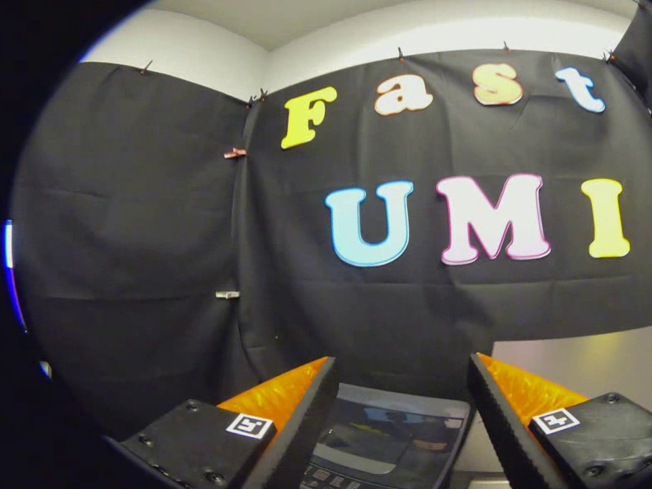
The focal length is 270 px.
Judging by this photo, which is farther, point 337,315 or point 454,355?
point 337,315

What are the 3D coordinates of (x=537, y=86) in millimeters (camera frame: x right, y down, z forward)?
(729, -719, 612)

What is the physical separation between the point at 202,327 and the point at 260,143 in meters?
1.01

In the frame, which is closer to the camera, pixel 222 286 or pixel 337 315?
pixel 337 315

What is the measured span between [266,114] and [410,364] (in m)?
1.51

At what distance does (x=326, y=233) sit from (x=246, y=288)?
47.6 cm

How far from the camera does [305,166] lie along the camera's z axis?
1099 millimetres

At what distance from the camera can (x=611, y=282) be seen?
46.0cm

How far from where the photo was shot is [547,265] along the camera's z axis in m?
0.60

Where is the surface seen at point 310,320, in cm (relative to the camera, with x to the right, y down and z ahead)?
(-7.2, 33.0, 101.0)

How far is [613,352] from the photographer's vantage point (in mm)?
191

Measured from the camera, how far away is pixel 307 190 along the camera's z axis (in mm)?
1075

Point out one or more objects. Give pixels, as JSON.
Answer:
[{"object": "washing machine", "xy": [384, 448]}, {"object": "grey tabletop", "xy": [635, 364]}]

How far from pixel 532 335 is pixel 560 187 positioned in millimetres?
554

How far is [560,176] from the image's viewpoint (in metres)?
0.59

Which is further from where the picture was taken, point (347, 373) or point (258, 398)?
point (347, 373)

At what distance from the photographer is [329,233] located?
99.9cm

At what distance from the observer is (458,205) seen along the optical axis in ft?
2.51
